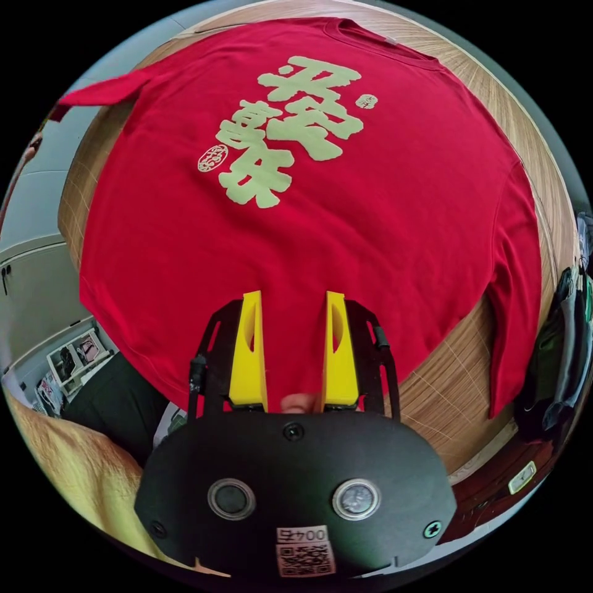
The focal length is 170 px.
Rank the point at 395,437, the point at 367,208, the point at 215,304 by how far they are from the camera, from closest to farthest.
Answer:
1. the point at 395,437
2. the point at 367,208
3. the point at 215,304

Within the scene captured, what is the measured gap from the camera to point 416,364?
0.522 ft

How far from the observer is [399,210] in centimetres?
12.7

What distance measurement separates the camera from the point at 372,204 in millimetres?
128

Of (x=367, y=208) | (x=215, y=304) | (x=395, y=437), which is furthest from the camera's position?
(x=215, y=304)

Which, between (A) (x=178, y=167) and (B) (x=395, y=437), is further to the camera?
(A) (x=178, y=167)

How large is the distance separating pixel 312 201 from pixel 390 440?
0.523 feet

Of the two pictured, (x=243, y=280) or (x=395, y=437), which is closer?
(x=395, y=437)

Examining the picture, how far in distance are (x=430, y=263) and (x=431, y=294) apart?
3.1 centimetres

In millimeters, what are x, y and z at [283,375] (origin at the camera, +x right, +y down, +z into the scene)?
(-13, 84, 183)

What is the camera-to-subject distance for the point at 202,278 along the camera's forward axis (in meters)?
0.162

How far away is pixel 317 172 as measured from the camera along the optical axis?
0.124m

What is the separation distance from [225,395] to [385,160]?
0.675ft

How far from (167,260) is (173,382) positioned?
0.585ft

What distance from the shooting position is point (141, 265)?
0.548ft

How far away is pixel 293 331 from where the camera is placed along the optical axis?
16.8 cm

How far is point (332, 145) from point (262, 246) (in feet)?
0.370

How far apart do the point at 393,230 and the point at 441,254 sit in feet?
0.200

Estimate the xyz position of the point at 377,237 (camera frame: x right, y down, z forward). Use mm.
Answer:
(72, -54, 136)

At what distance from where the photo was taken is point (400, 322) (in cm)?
15.4

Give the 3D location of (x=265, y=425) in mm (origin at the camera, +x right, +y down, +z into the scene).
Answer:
(-9, 39, 46)

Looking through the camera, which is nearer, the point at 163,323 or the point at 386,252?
the point at 386,252

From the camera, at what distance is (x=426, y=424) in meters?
0.206
